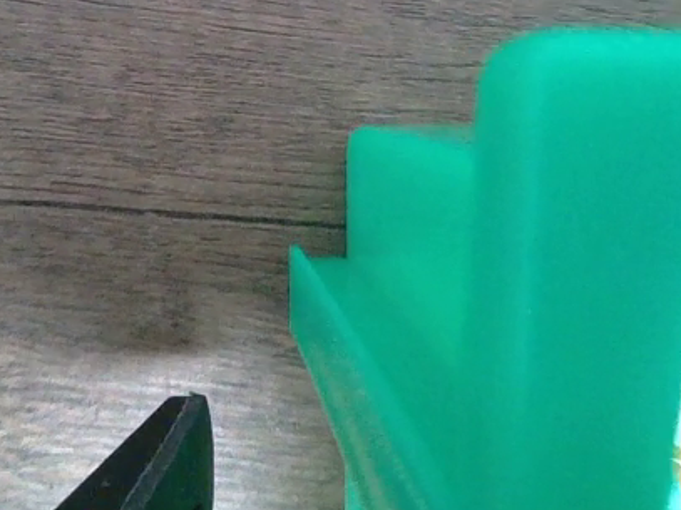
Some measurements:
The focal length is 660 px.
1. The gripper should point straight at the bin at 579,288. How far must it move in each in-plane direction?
18mm right and 46mm up
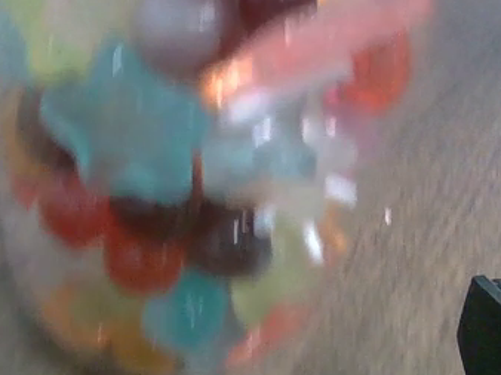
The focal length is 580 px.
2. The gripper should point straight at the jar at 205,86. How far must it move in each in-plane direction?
1mm left and 44mm up
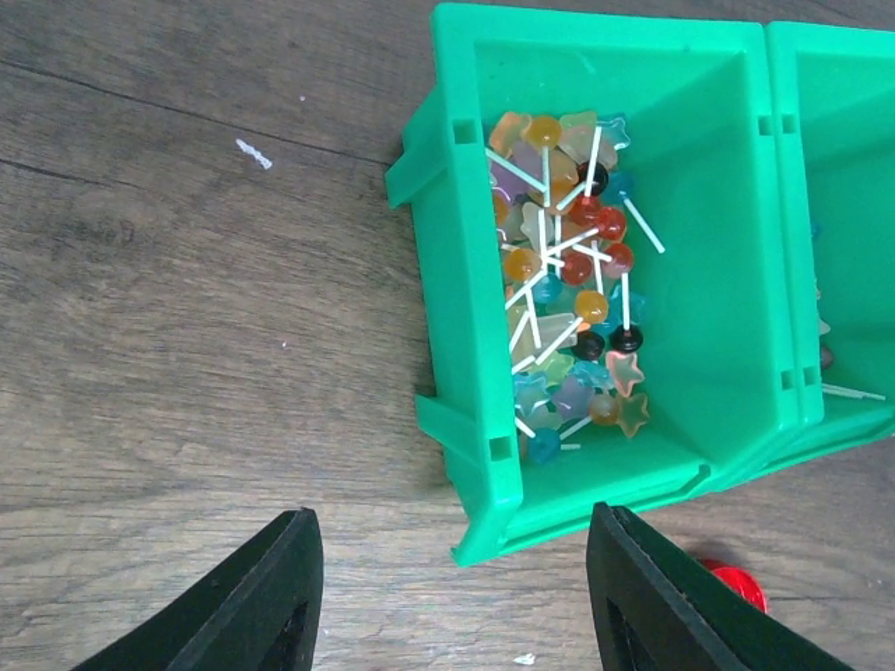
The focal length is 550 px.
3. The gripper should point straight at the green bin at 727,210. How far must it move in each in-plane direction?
99mm right and 31mm up
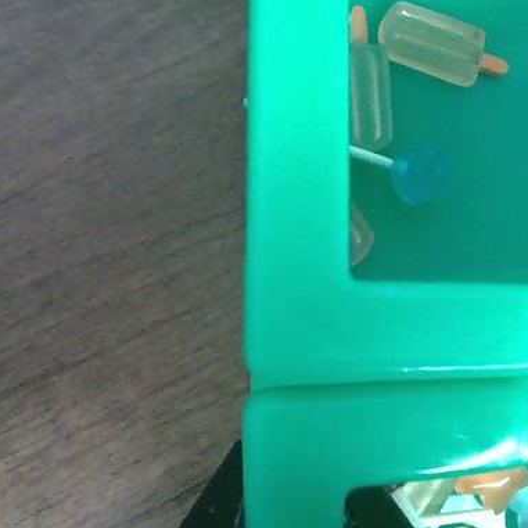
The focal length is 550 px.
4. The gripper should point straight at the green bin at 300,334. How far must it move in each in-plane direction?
0mm right and 43mm up
